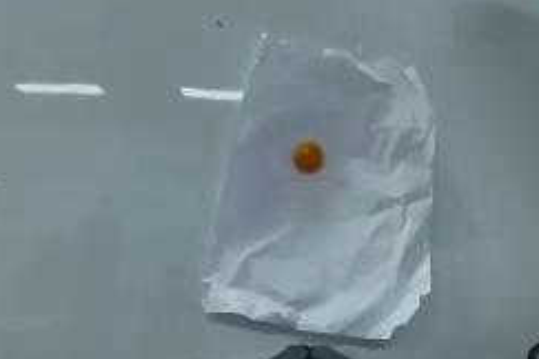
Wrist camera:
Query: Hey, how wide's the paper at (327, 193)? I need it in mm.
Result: 213mm.
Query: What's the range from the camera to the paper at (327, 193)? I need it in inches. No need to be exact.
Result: 13in.
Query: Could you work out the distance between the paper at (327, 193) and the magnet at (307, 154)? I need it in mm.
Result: 45mm.
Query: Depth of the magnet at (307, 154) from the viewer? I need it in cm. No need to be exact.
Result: 34cm.
